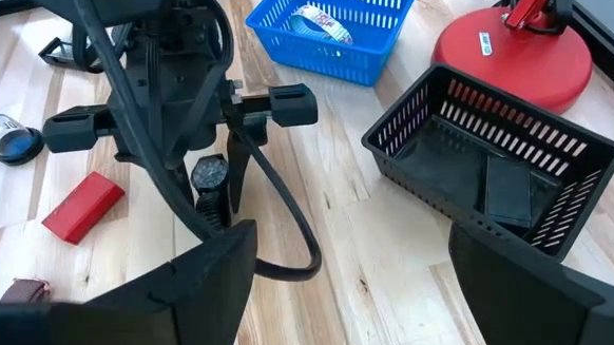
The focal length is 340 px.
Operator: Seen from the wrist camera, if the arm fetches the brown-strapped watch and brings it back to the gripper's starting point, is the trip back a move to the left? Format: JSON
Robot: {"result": "no"}
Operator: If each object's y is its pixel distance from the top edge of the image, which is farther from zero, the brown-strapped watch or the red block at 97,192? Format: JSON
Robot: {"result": "the brown-strapped watch"}
